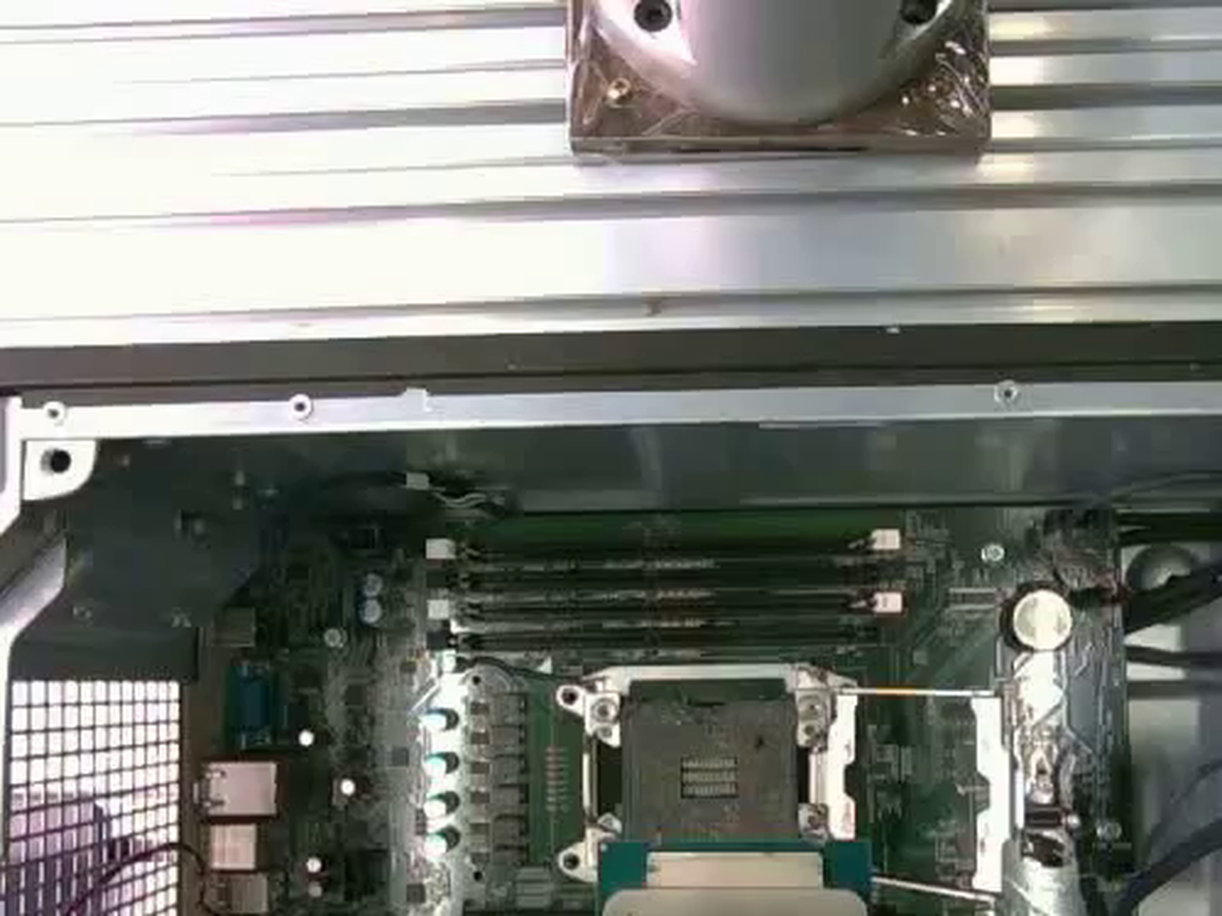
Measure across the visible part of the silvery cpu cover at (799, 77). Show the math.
True size ~ 15.6 cm
Edges: (571, 77), (988, 77)
Apparent size = 988 - 571 = 417 px
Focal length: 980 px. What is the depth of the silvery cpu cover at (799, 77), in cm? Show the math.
Distance = focal length * true size / apparent size = 980 * 15.6 / 417 = 36.7 cm
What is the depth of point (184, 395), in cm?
19.2
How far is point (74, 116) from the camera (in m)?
0.376
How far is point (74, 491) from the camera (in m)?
0.194
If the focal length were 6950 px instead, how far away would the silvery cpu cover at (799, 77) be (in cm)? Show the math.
Distance = focal length * true size / apparent size = 6950 * 15.6 / 417 = 260.0 cm
